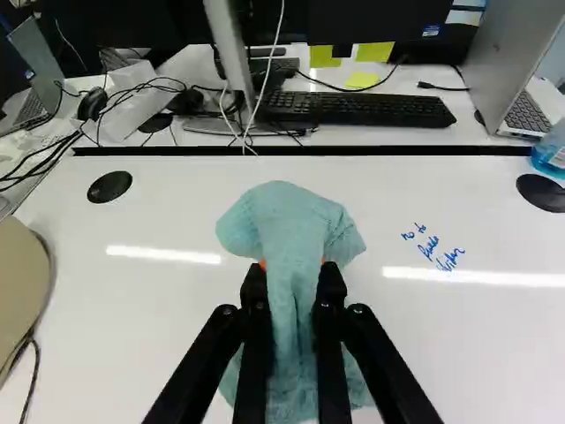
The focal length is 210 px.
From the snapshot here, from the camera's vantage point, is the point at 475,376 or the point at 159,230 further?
the point at 159,230

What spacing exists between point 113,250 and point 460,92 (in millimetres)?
845

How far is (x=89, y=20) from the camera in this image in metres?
0.391

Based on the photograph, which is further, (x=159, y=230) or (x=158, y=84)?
(x=158, y=84)

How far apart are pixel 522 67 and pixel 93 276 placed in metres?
0.785

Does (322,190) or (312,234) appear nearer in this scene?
(312,234)

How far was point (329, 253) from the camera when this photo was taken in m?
0.183

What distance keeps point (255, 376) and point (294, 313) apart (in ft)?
0.129

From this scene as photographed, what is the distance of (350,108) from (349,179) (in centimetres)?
18.8

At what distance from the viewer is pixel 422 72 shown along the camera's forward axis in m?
0.601

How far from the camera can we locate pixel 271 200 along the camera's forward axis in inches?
6.40

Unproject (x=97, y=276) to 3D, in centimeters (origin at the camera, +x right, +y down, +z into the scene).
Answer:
(-29.2, 8.5, 31.4)

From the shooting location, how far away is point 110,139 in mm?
483

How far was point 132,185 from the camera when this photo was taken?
41.9 cm

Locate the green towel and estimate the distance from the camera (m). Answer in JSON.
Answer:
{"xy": [291, 217], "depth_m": 0.153}

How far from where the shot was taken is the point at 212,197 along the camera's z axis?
391mm

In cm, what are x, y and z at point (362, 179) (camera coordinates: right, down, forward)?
(13.5, -7.6, 39.5)

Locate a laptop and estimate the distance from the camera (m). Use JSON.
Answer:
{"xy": [521, 80], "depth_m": 0.348}

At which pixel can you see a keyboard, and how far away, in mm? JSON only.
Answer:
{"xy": [358, 109], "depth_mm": 467}

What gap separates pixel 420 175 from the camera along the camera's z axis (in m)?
0.394
